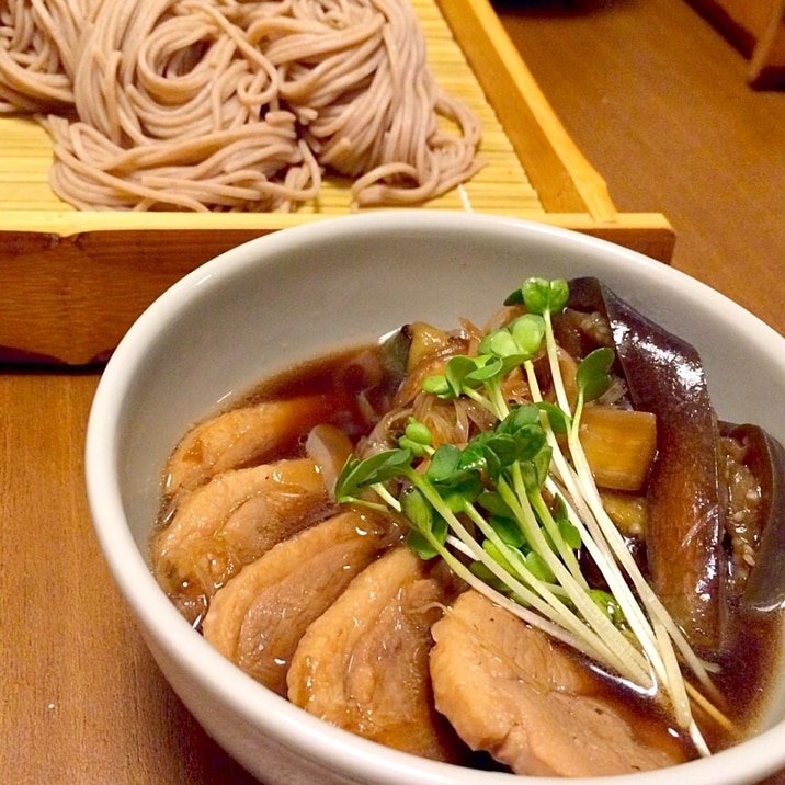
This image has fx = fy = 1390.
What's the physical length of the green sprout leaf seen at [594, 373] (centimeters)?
I make the green sprout leaf seen at [594, 373] about 1.1 cm.

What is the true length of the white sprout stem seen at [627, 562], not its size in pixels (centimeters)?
About 8.5 cm, I think.

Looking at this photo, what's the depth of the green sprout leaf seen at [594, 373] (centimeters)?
27.4 cm.

